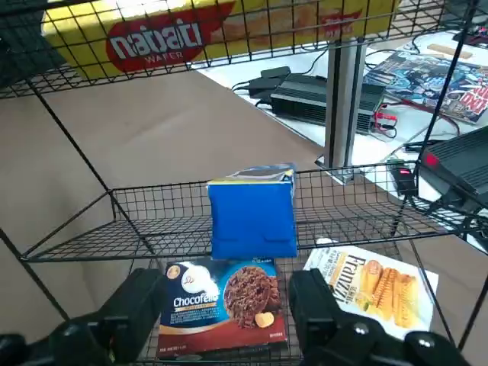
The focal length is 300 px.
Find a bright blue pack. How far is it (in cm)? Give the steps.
Location: (252, 200)
Edge pixels: (212, 213), (292, 210)
Size in the image = sqrt((292 - 212)^2 + (213 - 210)^2) = 80 px
Real size ≈ 5.3 cm
Depth = focal length * real size / size in the image = 300 * 5.3 / 80 = 19.9 cm
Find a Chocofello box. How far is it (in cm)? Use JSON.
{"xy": [223, 304], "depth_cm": 37.3}
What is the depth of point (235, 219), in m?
0.20
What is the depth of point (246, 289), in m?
0.38
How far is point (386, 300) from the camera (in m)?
0.36
